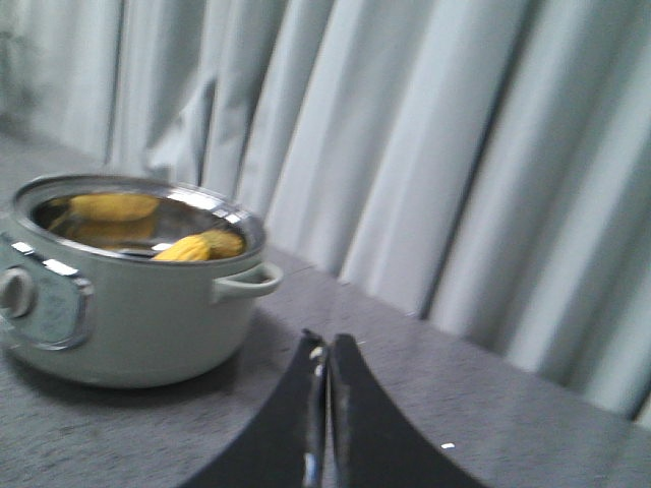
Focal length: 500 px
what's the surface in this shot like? It's a flat, dark grey speckled surface.
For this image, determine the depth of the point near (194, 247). The depth is 539 mm.
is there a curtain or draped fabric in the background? Yes, pale grey folded fabric hangs along the back.
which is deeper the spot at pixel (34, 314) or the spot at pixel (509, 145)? My answer is the spot at pixel (509, 145).
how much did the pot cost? Can't tell from the photo.
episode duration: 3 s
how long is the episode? 3 s
